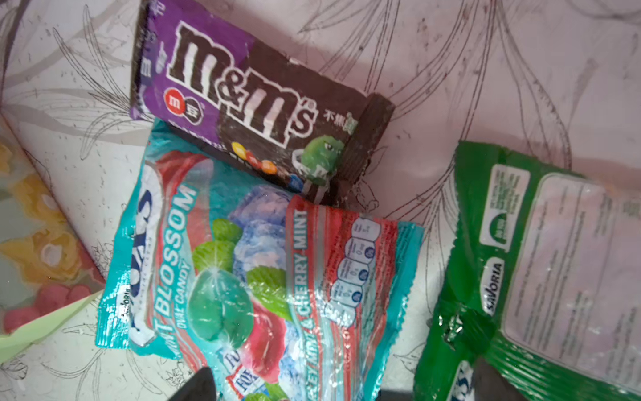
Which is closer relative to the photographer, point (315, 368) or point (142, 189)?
point (315, 368)

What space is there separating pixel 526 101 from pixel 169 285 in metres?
0.172

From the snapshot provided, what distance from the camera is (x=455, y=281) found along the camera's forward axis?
12.8 centimetres

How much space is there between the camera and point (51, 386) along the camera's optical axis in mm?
286

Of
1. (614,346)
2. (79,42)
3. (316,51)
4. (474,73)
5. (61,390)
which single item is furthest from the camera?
(61,390)

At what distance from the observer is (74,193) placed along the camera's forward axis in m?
0.221

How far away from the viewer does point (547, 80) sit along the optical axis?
108 mm

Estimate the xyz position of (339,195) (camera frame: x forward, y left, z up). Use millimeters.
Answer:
(134, -9, 2)

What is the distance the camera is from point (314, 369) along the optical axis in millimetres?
132

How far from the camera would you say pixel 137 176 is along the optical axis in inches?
7.74

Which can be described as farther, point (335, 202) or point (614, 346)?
point (335, 202)

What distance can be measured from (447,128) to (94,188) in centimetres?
22.2

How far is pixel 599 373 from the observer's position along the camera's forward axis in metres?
0.086

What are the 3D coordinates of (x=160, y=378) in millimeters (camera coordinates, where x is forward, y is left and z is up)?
(228, 117, -123)

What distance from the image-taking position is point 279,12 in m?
0.144

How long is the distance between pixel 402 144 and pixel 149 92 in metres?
0.121

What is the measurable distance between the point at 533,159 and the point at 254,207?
109 millimetres

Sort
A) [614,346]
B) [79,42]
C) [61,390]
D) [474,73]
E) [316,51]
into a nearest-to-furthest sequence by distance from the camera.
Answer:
[614,346] < [474,73] < [316,51] < [79,42] < [61,390]

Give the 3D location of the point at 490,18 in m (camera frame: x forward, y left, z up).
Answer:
(0.112, -0.065, 0.064)

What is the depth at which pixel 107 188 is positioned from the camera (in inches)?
8.20

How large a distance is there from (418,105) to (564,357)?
0.332ft

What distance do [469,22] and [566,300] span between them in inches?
3.96

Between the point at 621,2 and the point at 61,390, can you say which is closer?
the point at 621,2
